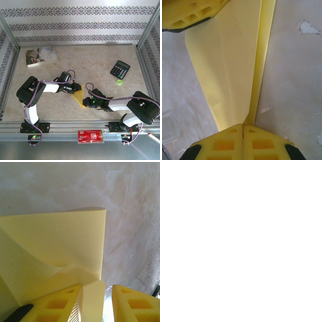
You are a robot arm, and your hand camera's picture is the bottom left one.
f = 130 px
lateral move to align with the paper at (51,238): left 2 cm
